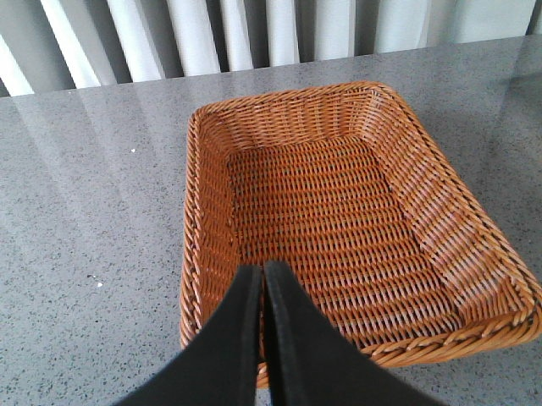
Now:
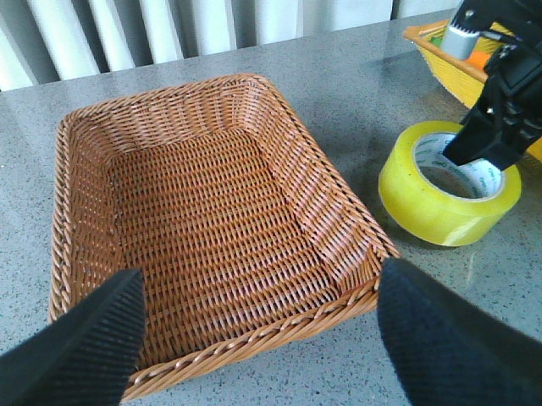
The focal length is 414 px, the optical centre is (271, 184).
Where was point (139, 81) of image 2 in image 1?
[256, 82]
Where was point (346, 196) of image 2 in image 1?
[481, 220]
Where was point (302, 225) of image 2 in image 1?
[422, 244]
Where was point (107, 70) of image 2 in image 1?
[228, 70]
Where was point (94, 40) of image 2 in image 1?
[220, 40]
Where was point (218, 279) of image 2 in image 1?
[330, 285]
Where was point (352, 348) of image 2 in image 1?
[472, 382]
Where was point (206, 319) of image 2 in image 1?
hidden
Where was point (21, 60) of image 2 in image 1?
[155, 55]
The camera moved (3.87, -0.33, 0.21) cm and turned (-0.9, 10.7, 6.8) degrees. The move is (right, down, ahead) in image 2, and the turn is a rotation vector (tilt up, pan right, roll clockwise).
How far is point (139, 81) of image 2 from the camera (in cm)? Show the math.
In image 1: (256, 82)
Lens distortion: small
With the camera's turn undone = (256, 82) rotated by (0.9, -10.7, -6.8) degrees = (164, 79)
Parallax in x = 164 - 139 = 25 px
Pixels from centre = 164 - 271 = -107 px
Depth = (focal length * move right - pixels from centre * move ahead) / parallax = (414 * 3.87 - (-107) * 0.21) / 25 = (1602.18 - (-22.47)) / 25 = 1624.65 / 25 = 65.0 cm
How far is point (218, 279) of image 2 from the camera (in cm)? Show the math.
In image 1: (330, 285)
Lens distortion: small
With the camera's turn undone = (330, 285) rotated by (0.9, -10.7, -6.8) degrees = (263, 274)
Parallax in x = 263 - 218 = 45 px
Pixels from centre = 263 - 271 = -8 px
Depth = (focal length * move right - pixels from centre * move ahead) / parallax = (414 * 3.87 - (-8) * 0.21) / 45 = (1602.18 - (-1.68)) / 45 = 1603.86 / 45 = 35.6 cm
